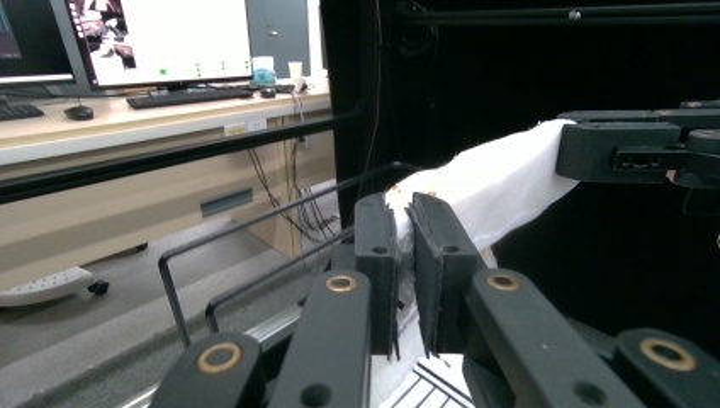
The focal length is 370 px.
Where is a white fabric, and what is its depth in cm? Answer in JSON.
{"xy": [498, 182], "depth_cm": 13.0}
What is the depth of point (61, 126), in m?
1.03
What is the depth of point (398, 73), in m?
1.34
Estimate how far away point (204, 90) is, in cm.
151.1
